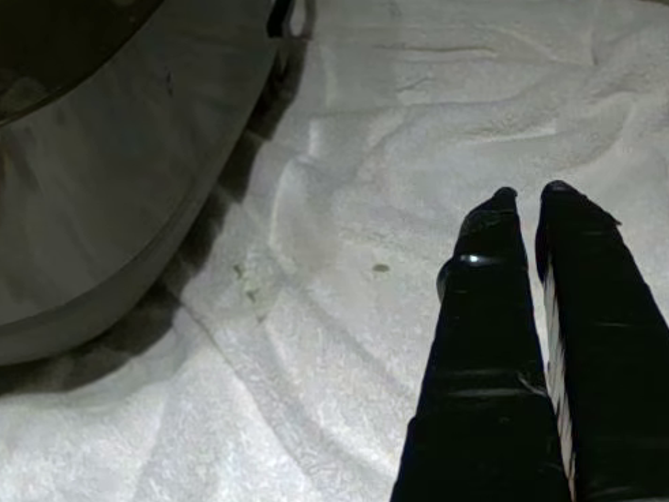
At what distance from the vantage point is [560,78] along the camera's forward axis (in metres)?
0.569

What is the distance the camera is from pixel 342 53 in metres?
0.606

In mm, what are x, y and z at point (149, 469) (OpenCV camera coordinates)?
(-77, 93, 393)

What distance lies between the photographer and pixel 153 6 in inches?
14.95

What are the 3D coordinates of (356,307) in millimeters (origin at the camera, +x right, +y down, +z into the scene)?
(13, 28, 444)

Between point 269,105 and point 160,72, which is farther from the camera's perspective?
point 269,105

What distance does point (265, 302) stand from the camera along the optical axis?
449 mm

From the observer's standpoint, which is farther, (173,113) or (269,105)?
(269,105)

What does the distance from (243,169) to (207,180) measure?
0.075 meters

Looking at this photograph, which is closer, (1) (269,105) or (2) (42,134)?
(2) (42,134)

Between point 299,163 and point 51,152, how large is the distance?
0.642 feet

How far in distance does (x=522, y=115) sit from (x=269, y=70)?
0.160 meters

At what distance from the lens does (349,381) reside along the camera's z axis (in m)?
0.412

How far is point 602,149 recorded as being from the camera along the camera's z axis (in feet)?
1.729

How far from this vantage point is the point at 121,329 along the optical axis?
0.448 metres

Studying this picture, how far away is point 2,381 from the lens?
0.434 meters

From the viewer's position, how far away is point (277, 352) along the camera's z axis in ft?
1.402

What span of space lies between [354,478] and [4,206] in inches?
6.83

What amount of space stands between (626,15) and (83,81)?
1.360ft

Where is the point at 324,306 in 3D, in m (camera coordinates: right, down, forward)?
(-0.003, 0.027, 0.447)

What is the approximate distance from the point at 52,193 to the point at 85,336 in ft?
0.248
